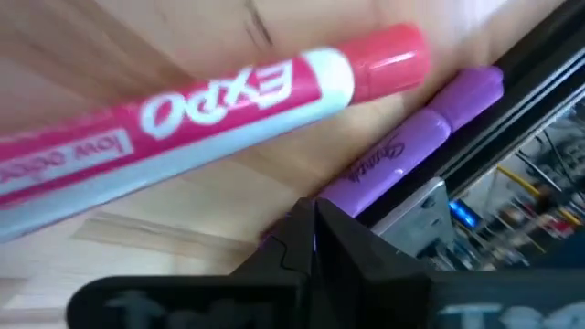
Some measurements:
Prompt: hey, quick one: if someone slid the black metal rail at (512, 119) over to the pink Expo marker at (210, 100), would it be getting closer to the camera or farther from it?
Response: closer

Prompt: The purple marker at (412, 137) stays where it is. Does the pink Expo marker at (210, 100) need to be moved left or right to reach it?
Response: right

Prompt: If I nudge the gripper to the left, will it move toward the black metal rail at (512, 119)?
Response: no

